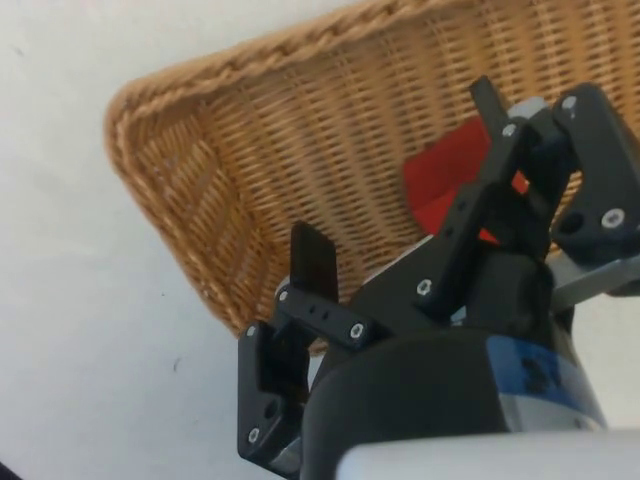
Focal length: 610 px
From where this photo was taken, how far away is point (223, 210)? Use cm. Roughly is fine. around 35 cm
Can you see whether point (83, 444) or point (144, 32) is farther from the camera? point (83, 444)
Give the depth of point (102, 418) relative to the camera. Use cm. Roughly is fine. around 52 cm
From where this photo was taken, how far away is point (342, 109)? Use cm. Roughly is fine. around 33 cm
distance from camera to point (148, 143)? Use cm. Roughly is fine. around 30 cm
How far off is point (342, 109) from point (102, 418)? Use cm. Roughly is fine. around 35 cm
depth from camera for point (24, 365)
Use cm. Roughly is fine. around 48 cm
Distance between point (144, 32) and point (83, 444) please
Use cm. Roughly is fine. around 38 cm
